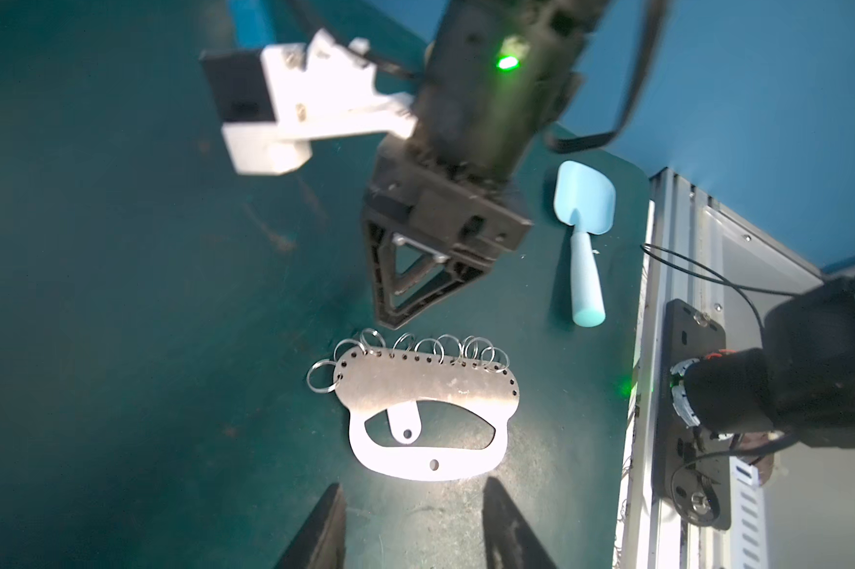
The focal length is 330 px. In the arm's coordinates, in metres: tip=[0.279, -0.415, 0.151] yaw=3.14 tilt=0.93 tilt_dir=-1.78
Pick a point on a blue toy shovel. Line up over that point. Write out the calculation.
Blue toy shovel: pixel (585, 193)
Going straight down, the gripper lands at: (350, 486)
Offset right in the image ≈ 0.247 m
Offset up in the image ≈ 0.276 m
Image right, in the arm's axes = (cos(yaw), sin(yaw)) = (cos(3.14), sin(3.14)) = (-1.000, 0.002)
Image up, in the arm's axes = (-sin(yaw), cos(yaw)) = (-0.002, -1.000)
Move = offset right * image right + offset up * image up = 0.247 * (-1.000, 0.002) + 0.276 * (-0.002, -1.000) = (-0.248, -0.276) m
New position = tip + move = (0.279, -0.415) + (-0.248, -0.276) = (0.031, -0.691) m
Distance to move = sqrt((-0.248)^2 + (-0.276)^2) = 0.371 m
Already lined up (within 0.02 m)? 0.371 >= 0.02, so no
